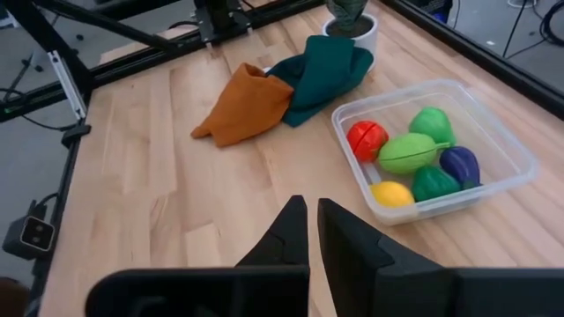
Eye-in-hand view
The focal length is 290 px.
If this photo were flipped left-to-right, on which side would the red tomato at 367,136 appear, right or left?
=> Left.
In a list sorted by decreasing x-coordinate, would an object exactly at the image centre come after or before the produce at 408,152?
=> After.
